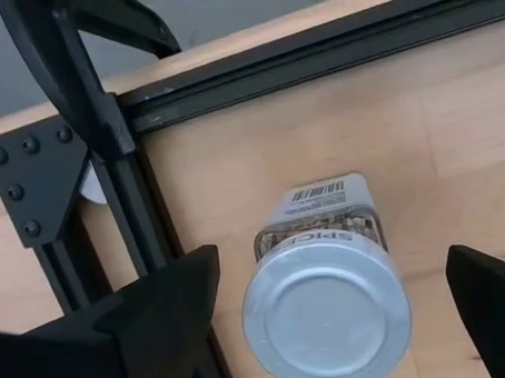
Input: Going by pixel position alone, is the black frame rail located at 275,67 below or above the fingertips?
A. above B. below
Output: A
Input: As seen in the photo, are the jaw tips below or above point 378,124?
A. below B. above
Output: A
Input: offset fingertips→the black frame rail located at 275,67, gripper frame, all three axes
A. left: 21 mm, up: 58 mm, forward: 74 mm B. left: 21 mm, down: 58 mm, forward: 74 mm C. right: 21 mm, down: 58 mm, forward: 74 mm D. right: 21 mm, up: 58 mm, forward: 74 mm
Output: A
